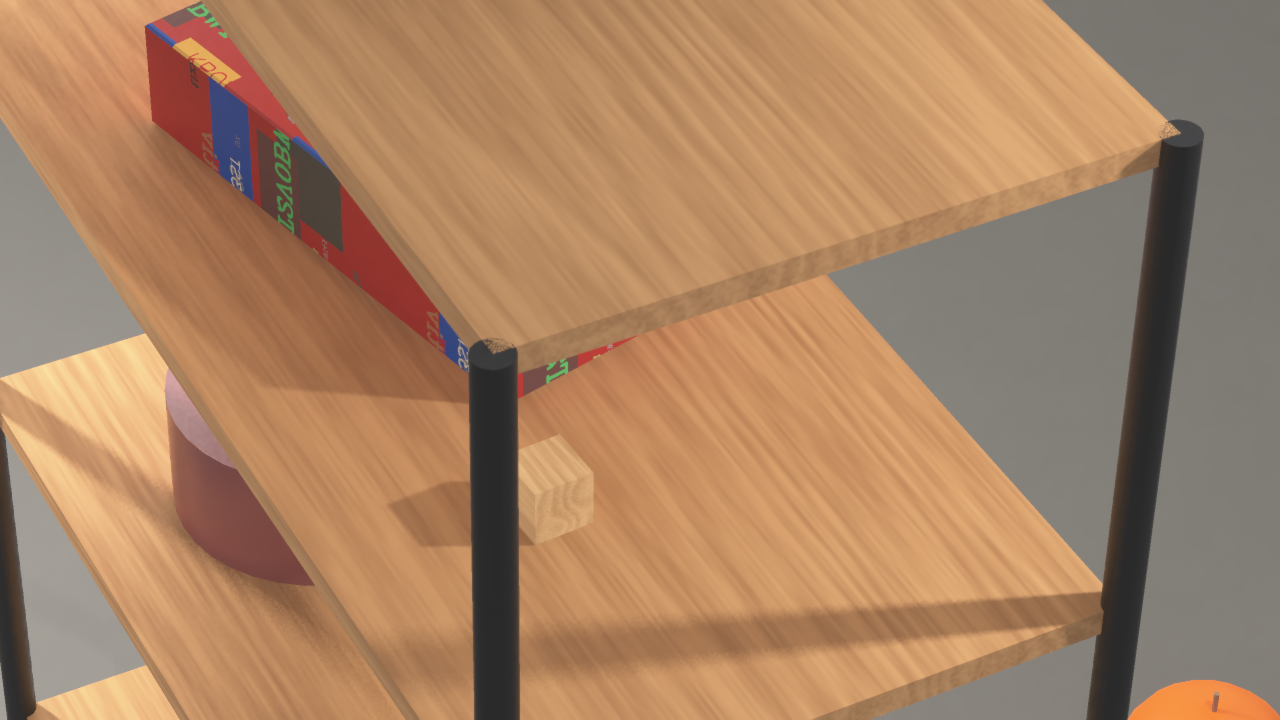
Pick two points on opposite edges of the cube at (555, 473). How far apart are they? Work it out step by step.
True size ≈ 2.9 cm
Edges: (555, 436), (557, 536)
Size in the image = √((557 - 555)² + (536 - 436)²) = 100 px
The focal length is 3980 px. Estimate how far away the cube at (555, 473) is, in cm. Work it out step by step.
Depth = focal length · true size / size in the image = 3980 · 2.9 / 100 = 115.4 cm
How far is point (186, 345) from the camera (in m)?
1.221
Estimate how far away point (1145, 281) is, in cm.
105.8
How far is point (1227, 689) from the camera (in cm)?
173.8
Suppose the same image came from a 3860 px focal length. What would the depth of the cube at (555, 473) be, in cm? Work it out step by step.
Depth = focal length · true size / size in the image = 3860 · 2.9 / 100 = 111.9 cm
